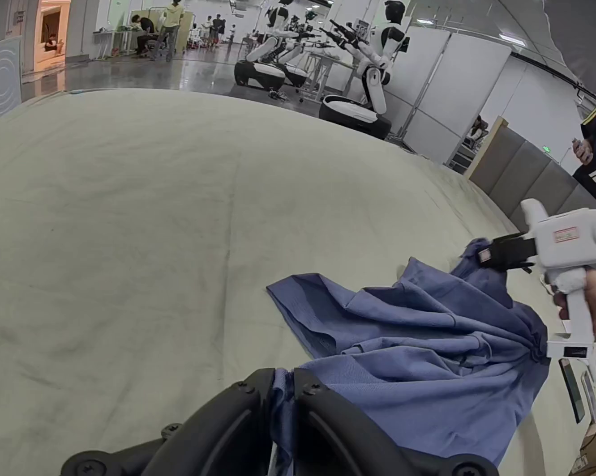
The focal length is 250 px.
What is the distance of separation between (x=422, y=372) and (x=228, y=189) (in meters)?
0.313

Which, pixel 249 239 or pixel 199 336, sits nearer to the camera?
pixel 199 336

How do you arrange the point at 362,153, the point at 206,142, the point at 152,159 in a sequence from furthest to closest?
the point at 362,153 > the point at 206,142 > the point at 152,159

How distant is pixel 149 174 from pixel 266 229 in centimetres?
19.0

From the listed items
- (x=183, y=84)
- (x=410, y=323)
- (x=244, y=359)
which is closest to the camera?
(x=244, y=359)

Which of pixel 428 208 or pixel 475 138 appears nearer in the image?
pixel 428 208

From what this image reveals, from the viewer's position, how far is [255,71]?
9.790ft

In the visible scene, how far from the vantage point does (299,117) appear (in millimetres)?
767

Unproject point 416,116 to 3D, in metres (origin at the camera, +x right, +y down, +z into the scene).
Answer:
(1.565, -1.634, 2.933)

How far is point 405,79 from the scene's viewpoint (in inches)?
121.62

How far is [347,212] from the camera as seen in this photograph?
389mm

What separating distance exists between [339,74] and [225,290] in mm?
5388

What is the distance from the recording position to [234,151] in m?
0.434

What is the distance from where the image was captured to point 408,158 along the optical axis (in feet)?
2.851

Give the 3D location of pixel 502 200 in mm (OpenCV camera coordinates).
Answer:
(916, -192, 902)

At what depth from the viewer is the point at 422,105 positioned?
281.8cm

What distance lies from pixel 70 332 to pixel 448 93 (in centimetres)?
348.1

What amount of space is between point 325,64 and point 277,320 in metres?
4.209

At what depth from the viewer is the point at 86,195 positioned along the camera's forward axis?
0.245m

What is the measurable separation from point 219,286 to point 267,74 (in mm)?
3650

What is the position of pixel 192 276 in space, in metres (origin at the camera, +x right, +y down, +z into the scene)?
(-0.097, 0.034, 0.218)

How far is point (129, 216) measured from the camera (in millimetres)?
244

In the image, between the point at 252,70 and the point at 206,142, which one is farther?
the point at 252,70
